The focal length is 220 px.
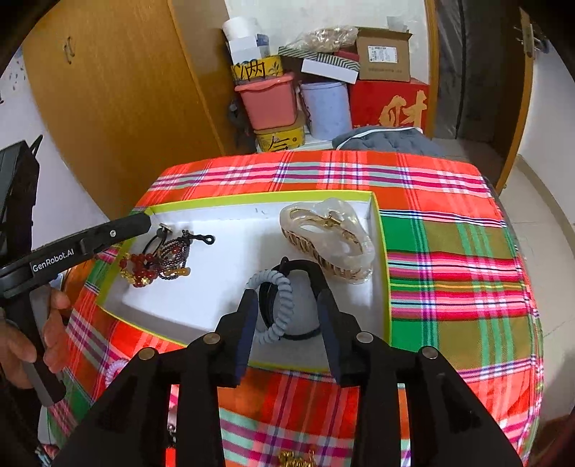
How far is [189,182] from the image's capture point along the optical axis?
13.14 inches

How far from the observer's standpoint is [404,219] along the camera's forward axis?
0.206 metres

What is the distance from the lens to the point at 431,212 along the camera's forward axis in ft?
0.664

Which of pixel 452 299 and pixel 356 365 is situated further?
pixel 452 299

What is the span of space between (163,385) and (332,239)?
14.2cm

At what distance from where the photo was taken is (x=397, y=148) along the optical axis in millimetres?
639

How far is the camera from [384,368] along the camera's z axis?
6.1 cm

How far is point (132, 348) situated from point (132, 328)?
2.4 centimetres

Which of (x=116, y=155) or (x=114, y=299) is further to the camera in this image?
(x=116, y=155)

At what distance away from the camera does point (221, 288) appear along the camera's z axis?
0.638ft

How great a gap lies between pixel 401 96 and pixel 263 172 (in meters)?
0.895

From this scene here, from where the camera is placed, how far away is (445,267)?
162mm

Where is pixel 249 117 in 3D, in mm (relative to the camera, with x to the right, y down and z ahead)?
(-146, -491, 774)

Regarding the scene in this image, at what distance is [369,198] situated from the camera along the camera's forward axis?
0.195m

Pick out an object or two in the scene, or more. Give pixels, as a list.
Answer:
- pink-white coil tie [115, 370]
- pale blue coil hair tie [279, 305]

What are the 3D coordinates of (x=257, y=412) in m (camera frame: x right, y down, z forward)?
(-0.021, 0.124, 0.123)

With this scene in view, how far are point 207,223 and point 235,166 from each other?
0.123 m

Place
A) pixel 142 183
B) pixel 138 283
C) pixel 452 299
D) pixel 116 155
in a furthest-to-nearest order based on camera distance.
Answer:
1. pixel 142 183
2. pixel 116 155
3. pixel 138 283
4. pixel 452 299
